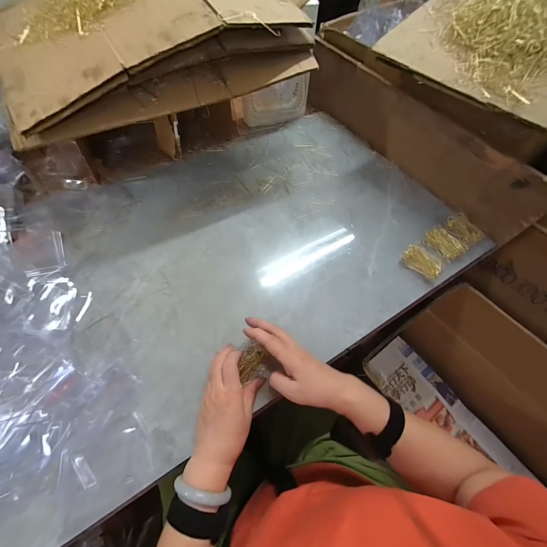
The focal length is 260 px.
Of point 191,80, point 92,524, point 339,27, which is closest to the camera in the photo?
point 92,524

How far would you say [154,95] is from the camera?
436mm

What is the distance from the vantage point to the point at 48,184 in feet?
1.829

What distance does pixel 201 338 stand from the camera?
417 millimetres

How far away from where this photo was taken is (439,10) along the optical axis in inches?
20.76

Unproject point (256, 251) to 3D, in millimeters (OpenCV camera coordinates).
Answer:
(-35, -45, 518)

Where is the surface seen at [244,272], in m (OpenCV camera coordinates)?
(-0.056, -0.003, 0.492)

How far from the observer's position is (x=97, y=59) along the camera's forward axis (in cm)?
38.2

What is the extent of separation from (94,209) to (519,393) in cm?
103.6

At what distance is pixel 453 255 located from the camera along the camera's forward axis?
513 millimetres

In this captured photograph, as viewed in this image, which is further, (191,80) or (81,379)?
(191,80)

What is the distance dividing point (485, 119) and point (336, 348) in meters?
0.488

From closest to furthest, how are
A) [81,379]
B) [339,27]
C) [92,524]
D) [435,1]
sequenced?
[92,524] → [81,379] → [435,1] → [339,27]

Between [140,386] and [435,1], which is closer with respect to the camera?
[140,386]

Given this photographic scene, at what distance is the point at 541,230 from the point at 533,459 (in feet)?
1.857

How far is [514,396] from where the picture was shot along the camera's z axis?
597mm

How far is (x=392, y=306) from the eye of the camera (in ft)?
1.522

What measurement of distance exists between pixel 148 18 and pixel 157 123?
21.7cm

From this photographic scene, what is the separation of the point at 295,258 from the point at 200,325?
0.218 m

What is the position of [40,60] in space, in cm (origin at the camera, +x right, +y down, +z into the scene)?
(-37.0, -33.9, 40.8)

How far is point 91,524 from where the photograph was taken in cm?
30.7

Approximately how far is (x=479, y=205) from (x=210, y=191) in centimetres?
60.4

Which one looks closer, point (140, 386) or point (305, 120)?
point (140, 386)
